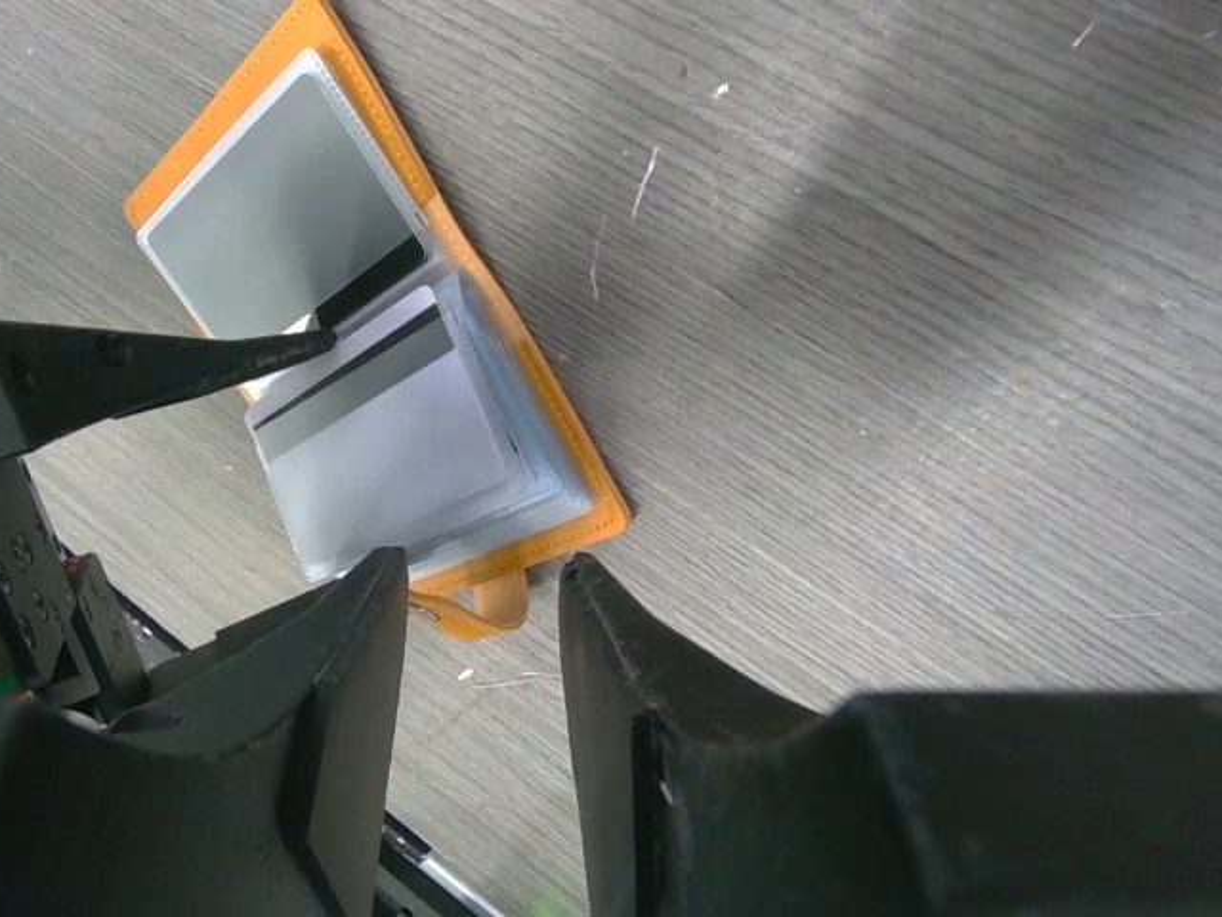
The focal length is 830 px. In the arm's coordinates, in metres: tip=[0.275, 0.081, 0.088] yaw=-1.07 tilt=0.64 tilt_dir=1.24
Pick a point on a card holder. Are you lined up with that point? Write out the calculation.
Card holder: pixel (304, 39)
Spot straight below the gripper: (621, 425)
Error right in the picture: about -0.086 m
Error up in the picture: about 0.093 m
Picture right, in the arm's axes = (cos(yaw), sin(yaw)) = (cos(-1.07), sin(-1.07)) = (0.480, -0.877)
Picture up, in the arm's axes = (-sin(yaw), cos(yaw)) = (0.877, 0.480)
Move = error right * picture right + error up * picture up = -0.086 * (0.480, -0.877) + 0.093 * (0.877, 0.480) = (0.040, 0.120) m
Goal = tip + move = (0.275, 0.081) + (0.040, 0.120) = (0.315, 0.201) m
Distance to move = sqrt(0.040^2 + 0.120^2) = 0.126 m
Lined up (within 0.02 m)? 0.126 >= 0.02, so no
